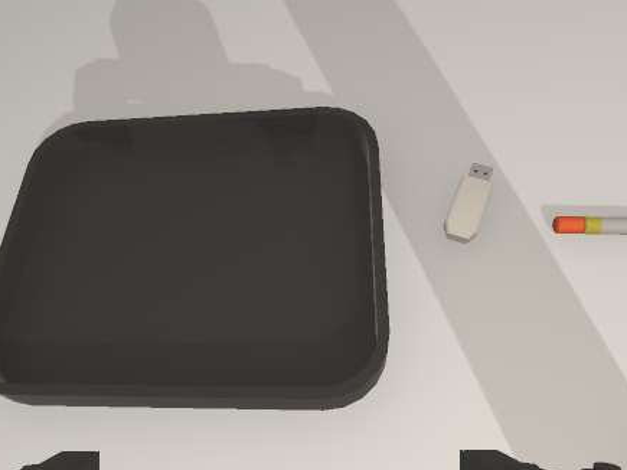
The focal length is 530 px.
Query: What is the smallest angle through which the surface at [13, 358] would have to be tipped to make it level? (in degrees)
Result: 0
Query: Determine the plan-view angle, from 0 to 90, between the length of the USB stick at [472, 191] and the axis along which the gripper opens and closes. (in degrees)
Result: 65
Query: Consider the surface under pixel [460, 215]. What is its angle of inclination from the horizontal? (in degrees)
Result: 1
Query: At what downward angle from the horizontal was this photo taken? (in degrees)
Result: 58
